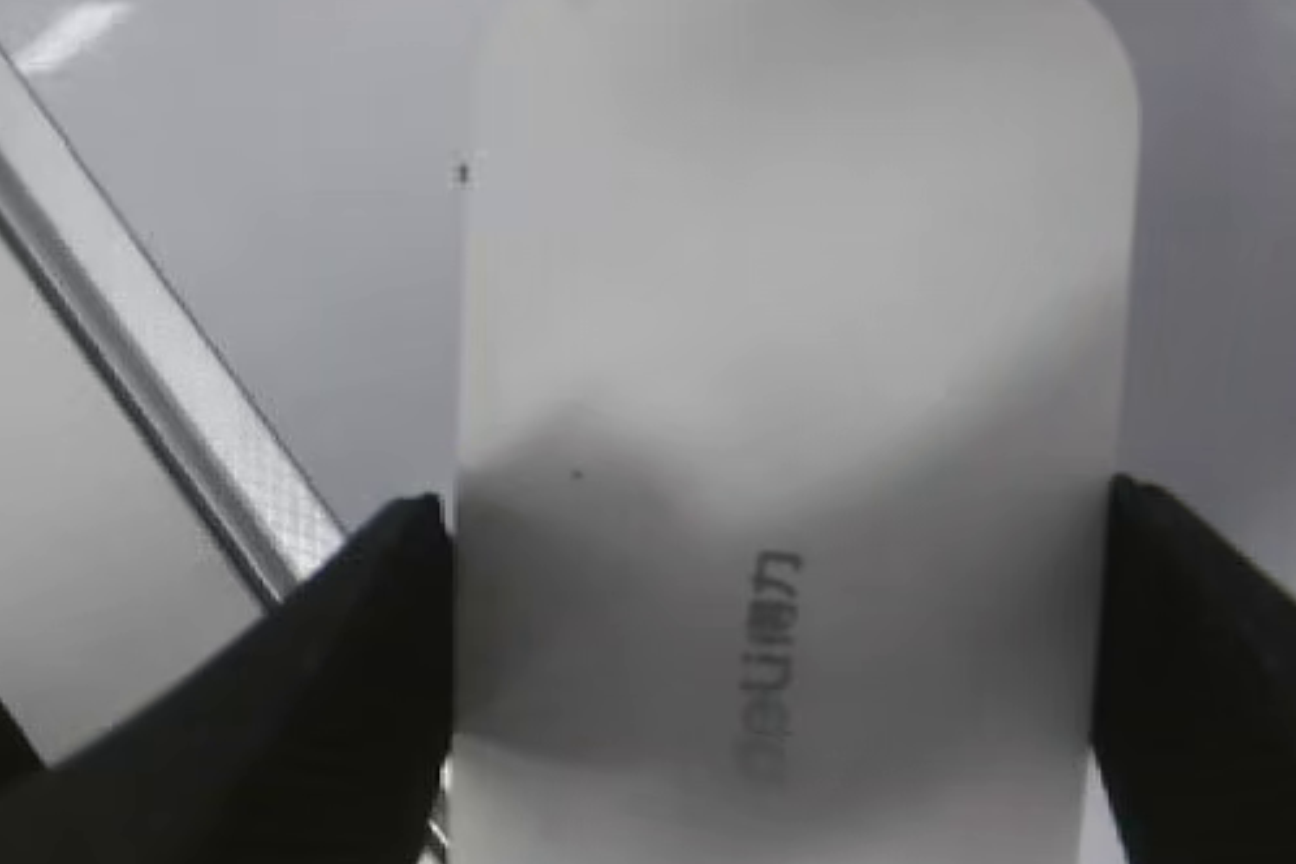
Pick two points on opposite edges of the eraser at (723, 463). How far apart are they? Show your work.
True size ≈ 5.7 cm
Endpoints: (460, 455), (1108, 476)
Apparent size = √((1108 − 460)² + (476 − 455)²) = 648 px
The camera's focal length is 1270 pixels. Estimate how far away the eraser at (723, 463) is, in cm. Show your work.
Distance from the camera = focal length × true size ÷ apparent size = 1270 × 5.7 ÷ 648 = 11.2 cm
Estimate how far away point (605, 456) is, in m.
0.109
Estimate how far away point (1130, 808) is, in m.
0.108
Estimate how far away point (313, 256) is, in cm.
23.9
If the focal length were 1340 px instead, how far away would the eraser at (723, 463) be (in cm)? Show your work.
Distance from the camera = focal length × true size ÷ apparent size = 1340 × 5.7 ÷ 648 = 11.8 cm
